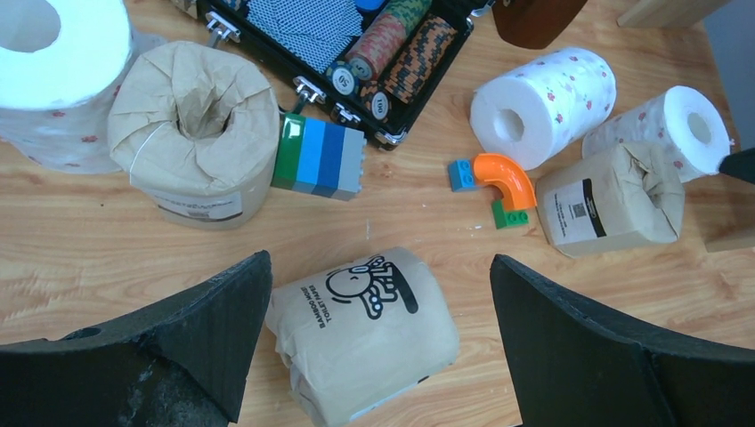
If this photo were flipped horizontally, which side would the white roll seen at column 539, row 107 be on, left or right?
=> left
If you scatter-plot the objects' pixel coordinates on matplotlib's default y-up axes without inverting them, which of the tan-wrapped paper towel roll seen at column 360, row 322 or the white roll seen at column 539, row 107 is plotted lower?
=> the white roll
